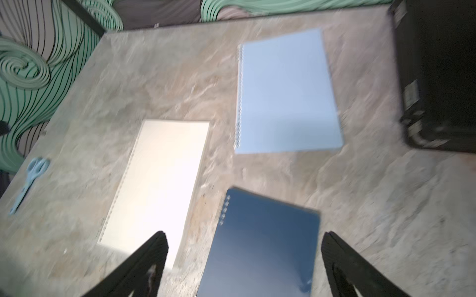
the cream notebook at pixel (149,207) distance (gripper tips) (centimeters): 29.9
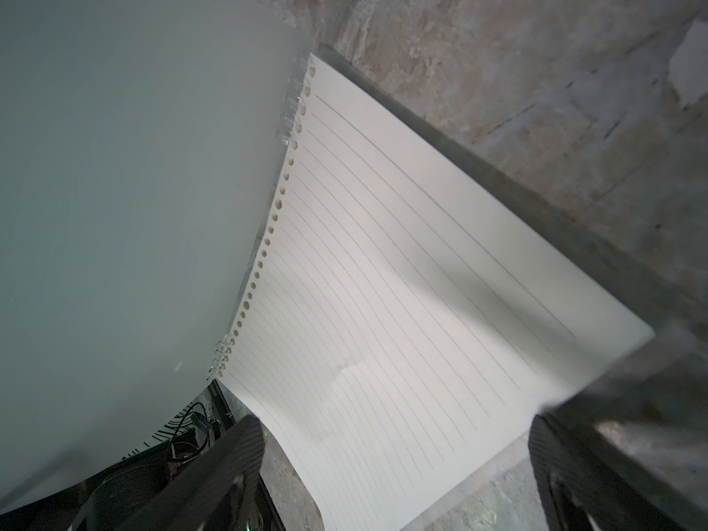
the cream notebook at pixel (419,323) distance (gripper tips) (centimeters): 4.2
